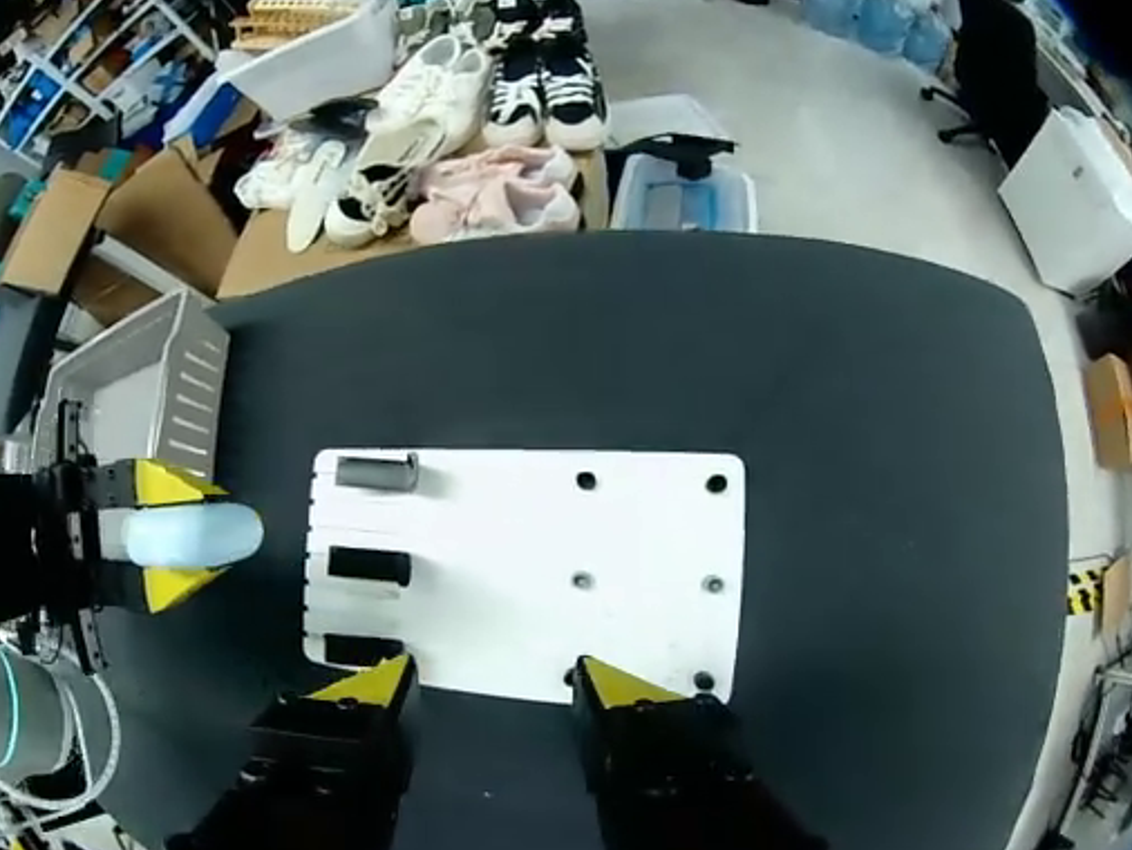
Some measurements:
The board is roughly 16.0 cm across.
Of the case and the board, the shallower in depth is the case.
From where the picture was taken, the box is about 43.9 cm away.
